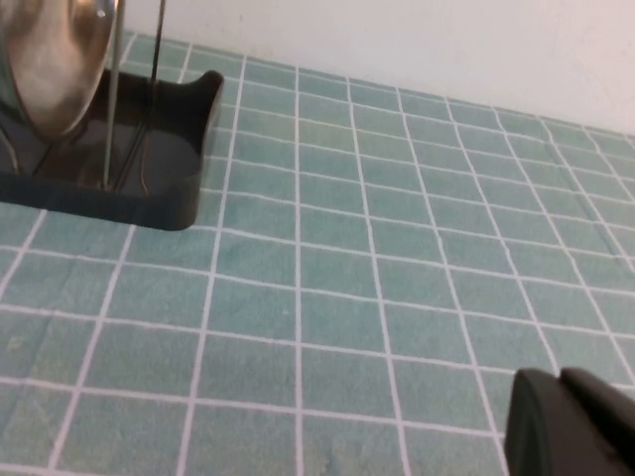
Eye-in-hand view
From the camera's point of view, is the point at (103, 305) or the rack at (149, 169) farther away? the rack at (149, 169)
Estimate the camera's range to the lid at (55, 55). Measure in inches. 13.6 inches
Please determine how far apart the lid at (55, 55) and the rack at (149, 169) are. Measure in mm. 83 millimeters
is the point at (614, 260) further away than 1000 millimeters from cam no
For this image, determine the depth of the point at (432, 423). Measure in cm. 28.9 centimeters
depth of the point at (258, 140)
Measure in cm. 44.2 centimeters
